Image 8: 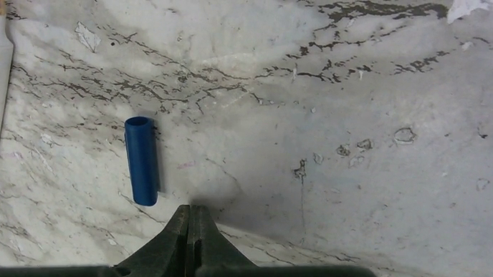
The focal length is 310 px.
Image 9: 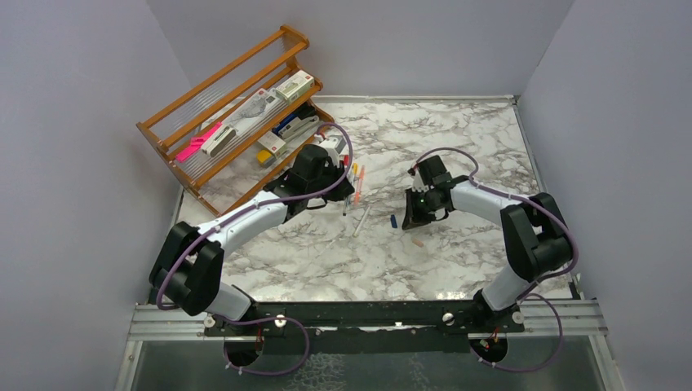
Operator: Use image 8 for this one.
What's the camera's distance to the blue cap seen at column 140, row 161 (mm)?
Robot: 136 mm
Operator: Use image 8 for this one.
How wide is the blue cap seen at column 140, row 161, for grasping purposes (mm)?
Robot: 13 mm
